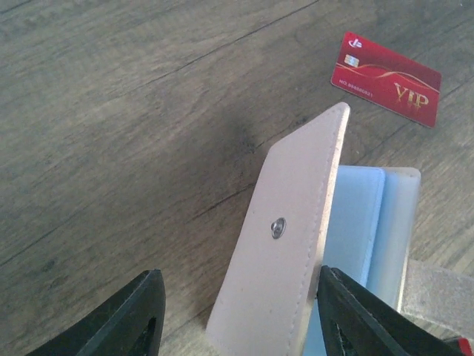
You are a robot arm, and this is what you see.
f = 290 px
Q1. find the forward offset of the red VIP card from the fingertips along the gripper's axis
A1. The red VIP card is 16.2cm ahead.

Q2. I'm aiming for the red VIP card: left or right from here?
A2. Pretty sure it's right.

Q3. From the wrist camera's point of view, how high or low is the red VIP card relative to the gripper's aim?
A3. Target offset 5.4cm up.

